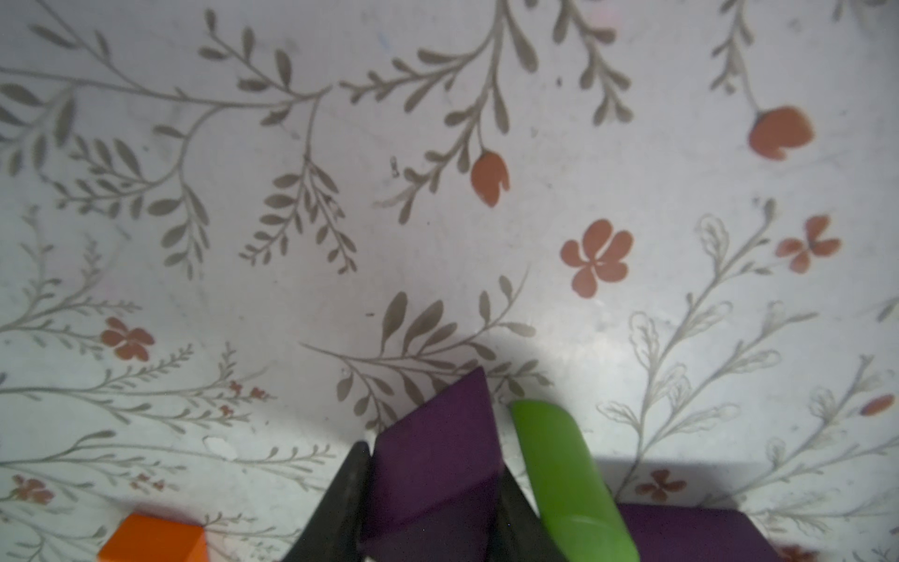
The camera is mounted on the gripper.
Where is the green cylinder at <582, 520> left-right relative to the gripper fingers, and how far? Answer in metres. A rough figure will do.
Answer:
That's 0.03 metres right.
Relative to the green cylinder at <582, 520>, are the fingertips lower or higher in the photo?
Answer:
In the photo, the fingertips appear higher than the green cylinder at <582, 520>.
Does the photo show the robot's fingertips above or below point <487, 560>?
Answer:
The robot's fingertips appear above point <487, 560> in the photo.
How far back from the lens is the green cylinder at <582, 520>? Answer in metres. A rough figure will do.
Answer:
It's roughly 0.07 metres from the lens.
